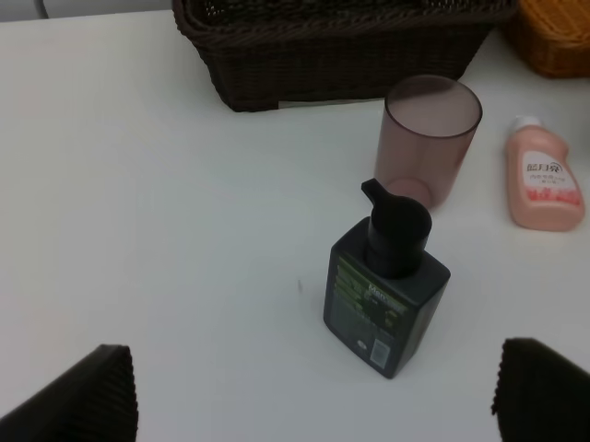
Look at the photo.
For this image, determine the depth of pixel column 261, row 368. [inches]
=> 15.8 in
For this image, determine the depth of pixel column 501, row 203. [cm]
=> 50.6 cm
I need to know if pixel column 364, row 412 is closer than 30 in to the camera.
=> Yes
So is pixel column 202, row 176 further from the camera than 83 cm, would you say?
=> No
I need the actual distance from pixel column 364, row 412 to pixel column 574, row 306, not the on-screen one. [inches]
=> 7.5 in
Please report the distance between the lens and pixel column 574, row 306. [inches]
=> 17.4 in
